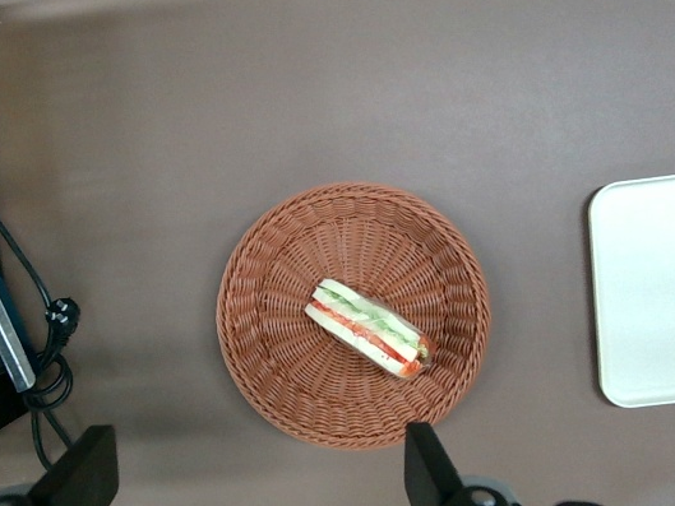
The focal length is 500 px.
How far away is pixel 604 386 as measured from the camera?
58.7 cm

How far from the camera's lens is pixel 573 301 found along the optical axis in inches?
23.03

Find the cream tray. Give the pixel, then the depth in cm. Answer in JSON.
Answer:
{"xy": [664, 287], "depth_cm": 58.0}

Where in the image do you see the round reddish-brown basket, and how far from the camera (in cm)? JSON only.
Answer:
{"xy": [273, 376], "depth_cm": 56.8}

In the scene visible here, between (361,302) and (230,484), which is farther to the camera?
(230,484)

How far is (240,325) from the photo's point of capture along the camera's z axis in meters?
0.548

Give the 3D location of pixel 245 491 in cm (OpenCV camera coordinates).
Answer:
(-11.5, 29.8, 60.3)

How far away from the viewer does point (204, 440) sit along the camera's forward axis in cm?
59.8

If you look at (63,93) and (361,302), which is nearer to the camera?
(361,302)

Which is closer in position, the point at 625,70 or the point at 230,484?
the point at 625,70

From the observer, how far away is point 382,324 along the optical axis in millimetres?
482

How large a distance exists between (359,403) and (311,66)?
1.285 feet

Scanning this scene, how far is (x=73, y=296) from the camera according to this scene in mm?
586

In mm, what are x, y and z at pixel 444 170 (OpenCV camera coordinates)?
(122, -95, 574)

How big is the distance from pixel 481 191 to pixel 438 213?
3.28 inches

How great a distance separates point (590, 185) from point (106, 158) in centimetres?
56.1

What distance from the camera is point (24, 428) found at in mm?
598

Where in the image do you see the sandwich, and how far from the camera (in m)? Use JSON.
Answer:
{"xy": [369, 328], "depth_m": 0.488}

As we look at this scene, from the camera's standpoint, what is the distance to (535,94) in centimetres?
56.8

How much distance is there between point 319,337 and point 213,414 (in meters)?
0.166
